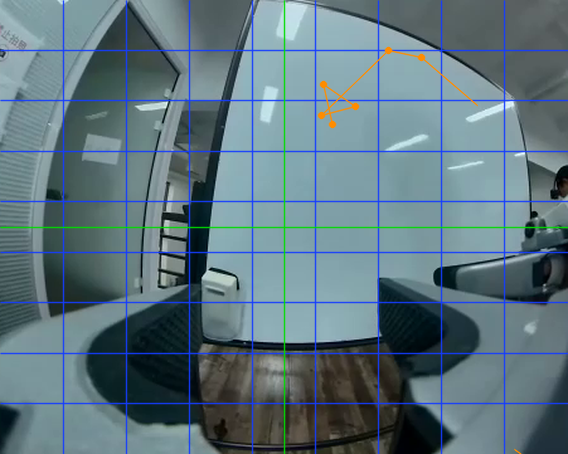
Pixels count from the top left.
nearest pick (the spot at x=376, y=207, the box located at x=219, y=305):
the box located at x=219, y=305
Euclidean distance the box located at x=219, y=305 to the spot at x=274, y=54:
0.515 meters
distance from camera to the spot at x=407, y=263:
0.381 meters
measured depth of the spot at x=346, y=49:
0.328 meters
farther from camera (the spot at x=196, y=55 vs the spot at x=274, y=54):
the spot at x=196, y=55
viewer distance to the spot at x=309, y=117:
0.340 meters
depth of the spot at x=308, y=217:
0.358 meters
